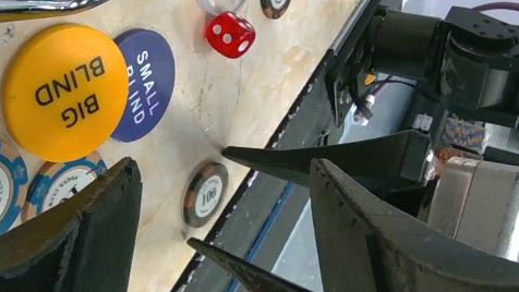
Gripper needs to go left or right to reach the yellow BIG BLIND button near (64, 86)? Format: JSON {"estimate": "left"}
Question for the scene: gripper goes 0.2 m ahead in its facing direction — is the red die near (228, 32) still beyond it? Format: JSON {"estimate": false}
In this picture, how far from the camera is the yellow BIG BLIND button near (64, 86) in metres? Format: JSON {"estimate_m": 0.160}
